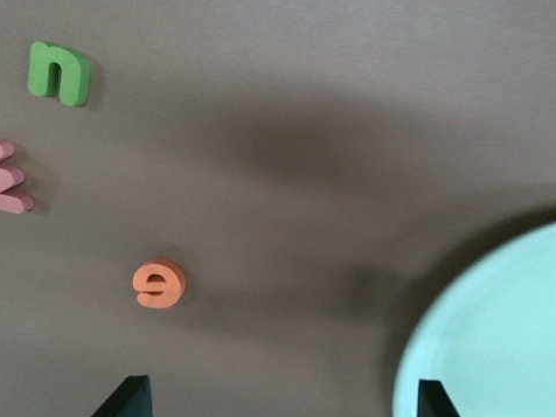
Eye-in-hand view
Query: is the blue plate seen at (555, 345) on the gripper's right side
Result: Yep
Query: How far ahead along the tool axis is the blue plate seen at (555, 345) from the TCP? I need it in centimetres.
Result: 6.7 centimetres
